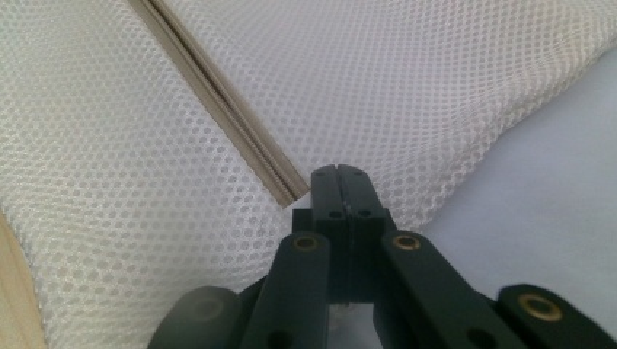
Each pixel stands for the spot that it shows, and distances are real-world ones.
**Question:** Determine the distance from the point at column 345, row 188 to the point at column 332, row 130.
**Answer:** approx. 3 cm

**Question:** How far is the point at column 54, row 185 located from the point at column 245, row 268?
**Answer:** approx. 7 cm

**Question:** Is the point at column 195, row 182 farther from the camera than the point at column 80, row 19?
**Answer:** nope

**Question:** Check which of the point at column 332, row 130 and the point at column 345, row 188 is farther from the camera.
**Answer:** the point at column 332, row 130

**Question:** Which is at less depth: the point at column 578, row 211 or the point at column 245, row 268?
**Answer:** the point at column 245, row 268

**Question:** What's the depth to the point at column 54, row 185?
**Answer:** approx. 10 cm

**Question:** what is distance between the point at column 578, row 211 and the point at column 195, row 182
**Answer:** approx. 14 cm

